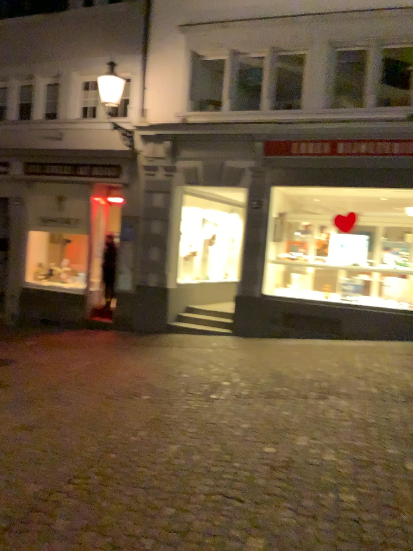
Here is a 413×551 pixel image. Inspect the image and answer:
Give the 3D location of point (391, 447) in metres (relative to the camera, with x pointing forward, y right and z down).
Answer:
(3.37, 1.36, 1.31)

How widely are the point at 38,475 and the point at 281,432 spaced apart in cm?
185

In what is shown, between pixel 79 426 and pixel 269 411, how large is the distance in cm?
169

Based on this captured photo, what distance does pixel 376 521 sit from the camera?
2.38 metres

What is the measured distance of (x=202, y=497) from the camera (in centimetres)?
269

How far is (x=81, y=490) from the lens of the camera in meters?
2.81

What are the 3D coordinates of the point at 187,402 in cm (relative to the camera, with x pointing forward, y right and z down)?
(445, -18, 128)

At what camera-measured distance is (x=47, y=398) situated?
183 inches

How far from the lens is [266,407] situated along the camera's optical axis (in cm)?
434

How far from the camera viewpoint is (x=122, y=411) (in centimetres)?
427

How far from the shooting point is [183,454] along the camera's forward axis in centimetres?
331

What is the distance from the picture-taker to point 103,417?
4.13m

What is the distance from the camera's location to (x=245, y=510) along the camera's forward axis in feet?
8.30

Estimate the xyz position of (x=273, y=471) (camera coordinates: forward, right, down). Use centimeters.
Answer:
(301, 44, 132)
